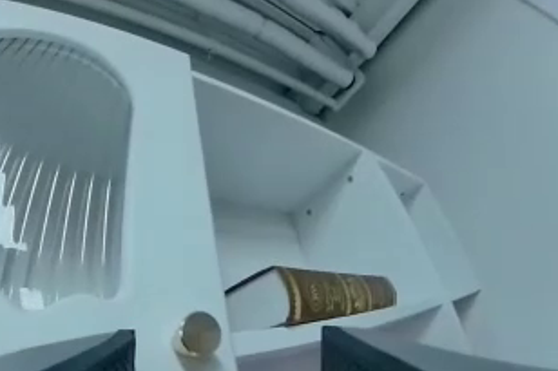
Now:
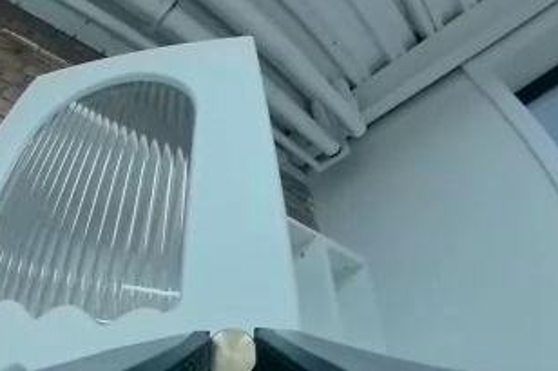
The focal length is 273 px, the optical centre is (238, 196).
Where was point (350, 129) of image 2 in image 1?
[362, 52]
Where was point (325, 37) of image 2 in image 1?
out of view
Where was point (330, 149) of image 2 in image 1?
[345, 80]
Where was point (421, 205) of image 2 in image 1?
[461, 114]
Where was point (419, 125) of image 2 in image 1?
[432, 33]
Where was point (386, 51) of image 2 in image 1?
out of view
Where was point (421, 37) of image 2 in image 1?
out of view
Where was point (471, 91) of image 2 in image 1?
out of view
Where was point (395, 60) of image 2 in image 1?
out of view
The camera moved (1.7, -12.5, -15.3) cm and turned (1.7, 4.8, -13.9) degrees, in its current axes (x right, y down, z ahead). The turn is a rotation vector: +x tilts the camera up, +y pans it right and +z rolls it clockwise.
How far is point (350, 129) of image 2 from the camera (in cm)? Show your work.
Match in image 1: (362, 52)
Lens distortion: too large to triangulate
Depth ≈ 117.4 cm
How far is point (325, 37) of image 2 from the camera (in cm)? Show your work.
Match in image 1: out of view, so can't triangulate
Depth ≈ 122.8 cm
